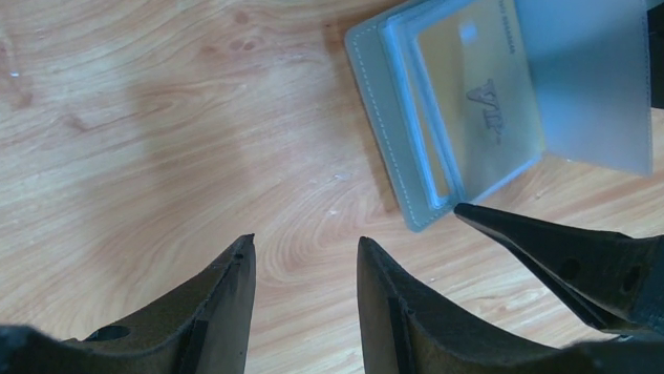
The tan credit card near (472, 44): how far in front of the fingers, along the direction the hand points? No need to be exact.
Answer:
10cm ahead.
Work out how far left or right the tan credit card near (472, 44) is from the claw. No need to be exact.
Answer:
Looks like 7cm to the right.
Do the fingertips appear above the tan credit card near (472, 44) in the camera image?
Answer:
No.
